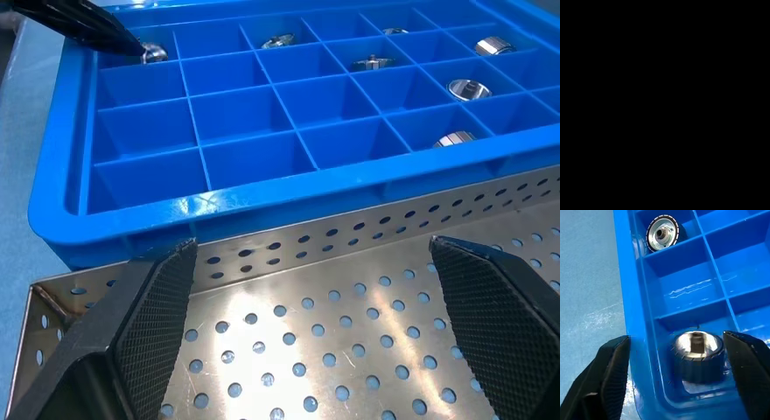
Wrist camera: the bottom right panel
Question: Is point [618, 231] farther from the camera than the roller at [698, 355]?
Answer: Yep.

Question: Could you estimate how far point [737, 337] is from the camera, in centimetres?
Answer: 9 centimetres.

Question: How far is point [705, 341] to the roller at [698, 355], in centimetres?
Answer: 1 centimetre.

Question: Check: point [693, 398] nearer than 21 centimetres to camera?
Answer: Yep.

